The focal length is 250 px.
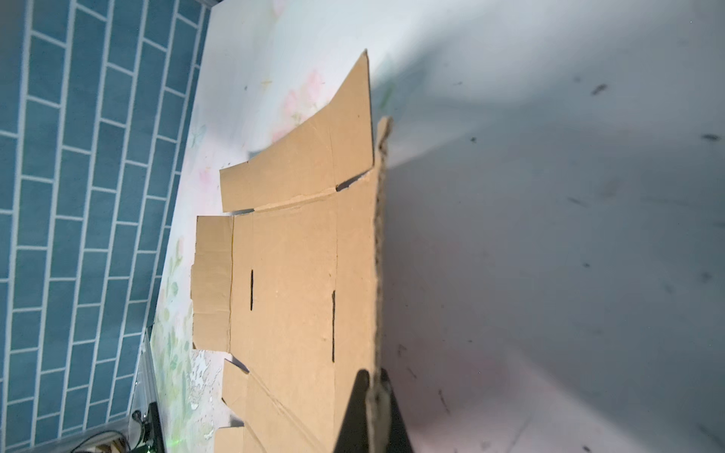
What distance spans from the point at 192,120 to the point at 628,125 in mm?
631

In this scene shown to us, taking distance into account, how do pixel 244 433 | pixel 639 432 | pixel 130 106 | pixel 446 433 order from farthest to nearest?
pixel 130 106 > pixel 244 433 > pixel 446 433 > pixel 639 432

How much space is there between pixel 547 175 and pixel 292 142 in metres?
0.163

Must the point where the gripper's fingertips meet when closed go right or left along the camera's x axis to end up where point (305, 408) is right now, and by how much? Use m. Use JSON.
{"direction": "left", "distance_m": 0.042}

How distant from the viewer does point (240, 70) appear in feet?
1.140

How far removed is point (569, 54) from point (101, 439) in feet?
3.652

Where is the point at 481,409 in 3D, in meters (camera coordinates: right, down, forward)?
(0.051, 0.072, 0.115)

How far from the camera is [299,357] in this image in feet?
0.603

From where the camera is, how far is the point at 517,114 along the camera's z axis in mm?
114

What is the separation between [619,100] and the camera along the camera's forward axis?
0.093 meters

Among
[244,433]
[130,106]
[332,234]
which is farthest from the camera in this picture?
[130,106]

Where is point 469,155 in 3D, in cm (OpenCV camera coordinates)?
(5.0, -3.8, 12.7)

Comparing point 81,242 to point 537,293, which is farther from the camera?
point 81,242

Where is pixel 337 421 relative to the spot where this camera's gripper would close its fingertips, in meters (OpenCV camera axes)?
(-0.017, 0.049, 0.052)

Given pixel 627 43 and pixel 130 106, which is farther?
pixel 130 106

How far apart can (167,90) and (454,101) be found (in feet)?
2.086

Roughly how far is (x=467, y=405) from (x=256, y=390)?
0.657ft

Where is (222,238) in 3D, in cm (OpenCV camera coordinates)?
(-16.7, 0.2, 29.2)

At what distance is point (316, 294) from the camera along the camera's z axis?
170 millimetres

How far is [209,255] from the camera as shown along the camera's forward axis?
11.46 inches

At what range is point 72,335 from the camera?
22.26 inches

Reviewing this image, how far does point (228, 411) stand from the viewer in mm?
291

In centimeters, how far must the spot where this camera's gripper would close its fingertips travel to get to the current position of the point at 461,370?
5.4

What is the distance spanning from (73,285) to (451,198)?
0.786m

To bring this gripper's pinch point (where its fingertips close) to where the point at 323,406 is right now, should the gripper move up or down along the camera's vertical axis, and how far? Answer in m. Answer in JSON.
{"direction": "down", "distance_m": 0.049}

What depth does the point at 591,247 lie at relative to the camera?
94mm

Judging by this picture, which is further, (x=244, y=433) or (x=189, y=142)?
(x=189, y=142)
